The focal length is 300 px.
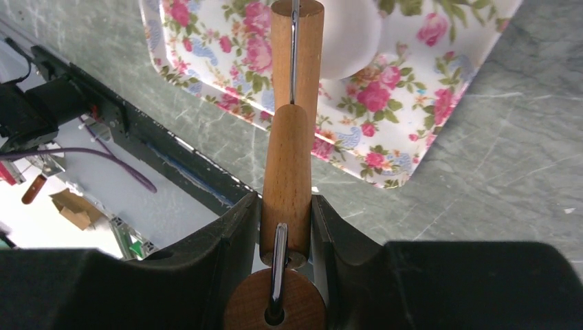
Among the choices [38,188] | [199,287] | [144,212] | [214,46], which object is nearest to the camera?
[199,287]

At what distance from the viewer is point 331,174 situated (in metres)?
0.317

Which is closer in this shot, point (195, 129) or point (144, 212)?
point (195, 129)

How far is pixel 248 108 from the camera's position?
310 mm

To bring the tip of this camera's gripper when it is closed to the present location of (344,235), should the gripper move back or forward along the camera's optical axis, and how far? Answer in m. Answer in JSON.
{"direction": "back", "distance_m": 0.059}

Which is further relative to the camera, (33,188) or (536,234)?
(33,188)

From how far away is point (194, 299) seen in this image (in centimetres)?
6.4

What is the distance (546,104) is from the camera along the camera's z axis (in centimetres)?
18.5

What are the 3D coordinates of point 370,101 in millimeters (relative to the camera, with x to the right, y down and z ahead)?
(60, -51, 242)

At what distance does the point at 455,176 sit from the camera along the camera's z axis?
0.245 m

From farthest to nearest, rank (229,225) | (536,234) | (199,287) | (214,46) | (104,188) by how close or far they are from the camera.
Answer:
(104,188) → (214,46) → (536,234) → (229,225) → (199,287)

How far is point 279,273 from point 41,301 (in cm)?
6.9

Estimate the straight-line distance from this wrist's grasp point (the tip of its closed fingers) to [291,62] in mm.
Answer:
80

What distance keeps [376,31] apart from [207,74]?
0.186 meters

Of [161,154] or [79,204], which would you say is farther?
[79,204]

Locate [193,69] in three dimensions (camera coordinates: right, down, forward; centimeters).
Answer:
(-11.3, -10.3, 32.5)

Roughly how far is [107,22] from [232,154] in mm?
218

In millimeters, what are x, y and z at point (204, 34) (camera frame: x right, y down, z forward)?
(-89, -125, 287)

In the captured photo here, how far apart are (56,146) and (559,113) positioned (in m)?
0.890

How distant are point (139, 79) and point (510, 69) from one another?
0.406 meters

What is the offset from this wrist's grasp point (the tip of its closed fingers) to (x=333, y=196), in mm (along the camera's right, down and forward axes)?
(47, 19, 185)

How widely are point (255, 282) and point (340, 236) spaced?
0.100 feet

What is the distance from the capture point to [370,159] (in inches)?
10.84

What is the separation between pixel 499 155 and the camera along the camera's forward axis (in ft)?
0.711

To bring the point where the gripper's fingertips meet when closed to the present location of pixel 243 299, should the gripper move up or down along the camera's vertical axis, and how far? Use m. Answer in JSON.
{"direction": "down", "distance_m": 0.022}

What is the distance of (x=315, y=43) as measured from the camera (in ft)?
0.568

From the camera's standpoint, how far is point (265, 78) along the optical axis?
0.923ft
